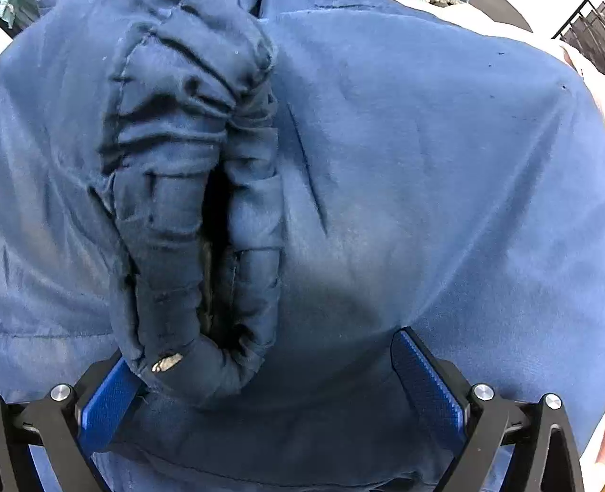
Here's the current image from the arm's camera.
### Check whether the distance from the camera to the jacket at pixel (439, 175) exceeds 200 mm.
No.

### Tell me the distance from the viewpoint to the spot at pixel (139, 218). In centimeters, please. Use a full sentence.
The spot at pixel (139, 218) appears at a camera distance of 6.5 cm.

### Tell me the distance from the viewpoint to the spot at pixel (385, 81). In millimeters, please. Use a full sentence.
From where the picture was taken, the spot at pixel (385, 81) is about 112 mm away.

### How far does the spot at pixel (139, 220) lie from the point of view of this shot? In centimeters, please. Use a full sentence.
From the viewpoint of this photo, the spot at pixel (139, 220) is 6.5 cm away.

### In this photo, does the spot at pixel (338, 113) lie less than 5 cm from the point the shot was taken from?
No.

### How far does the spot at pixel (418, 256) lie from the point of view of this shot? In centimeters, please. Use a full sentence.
In camera coordinates, the spot at pixel (418, 256) has a depth of 11.8 cm.

